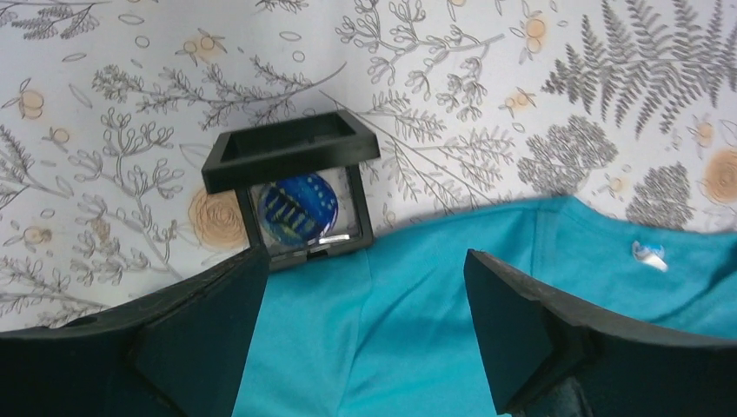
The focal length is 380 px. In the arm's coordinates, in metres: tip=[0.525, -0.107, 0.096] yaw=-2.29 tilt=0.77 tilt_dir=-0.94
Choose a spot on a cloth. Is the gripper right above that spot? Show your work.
Cloth: pixel (364, 352)
Where the gripper would land: (339, 228)
Gap right in the image ≈ 0.015 m
Gap up in the image ≈ -0.078 m
Image right, in the arm's axes = (cos(yaw), sin(yaw)) = (cos(-2.29), sin(-2.29)) = (-0.659, -0.752)
Image up, in the arm's axes = (-sin(yaw), cos(yaw)) = (0.752, -0.659)
Move = gap right × image right + gap up × image up = 0.015 × (-0.659, -0.752) + (-0.078) × (0.752, -0.659) = (-0.069, 0.040) m
Target = tip + move = (0.525, -0.107) + (-0.069, 0.040) = (0.456, -0.067) m
Distance to move = √((-0.069)² + 0.040²) = 0.080 m
Lined up (within 0.02 m)? 0.080 ≥ 0.02, so no
